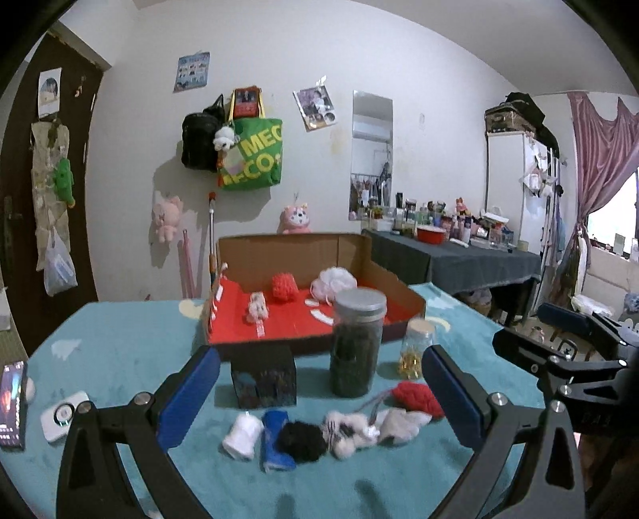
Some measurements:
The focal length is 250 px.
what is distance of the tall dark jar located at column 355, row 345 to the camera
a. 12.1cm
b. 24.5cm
b
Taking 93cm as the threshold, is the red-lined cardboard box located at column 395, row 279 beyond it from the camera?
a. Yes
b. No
b
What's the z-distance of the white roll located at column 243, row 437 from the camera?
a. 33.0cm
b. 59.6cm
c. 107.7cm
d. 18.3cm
d
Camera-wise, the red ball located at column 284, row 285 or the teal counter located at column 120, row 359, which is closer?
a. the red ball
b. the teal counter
b
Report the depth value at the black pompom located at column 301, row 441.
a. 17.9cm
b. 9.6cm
a
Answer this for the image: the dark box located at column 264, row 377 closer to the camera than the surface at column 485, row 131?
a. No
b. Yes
b
